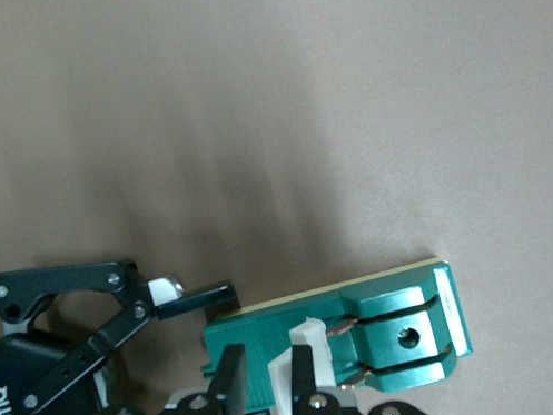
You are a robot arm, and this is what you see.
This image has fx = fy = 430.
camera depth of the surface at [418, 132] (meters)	0.219
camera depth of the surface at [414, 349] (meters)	0.172
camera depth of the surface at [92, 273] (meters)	0.197
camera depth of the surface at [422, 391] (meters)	0.217
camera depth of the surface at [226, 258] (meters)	0.230
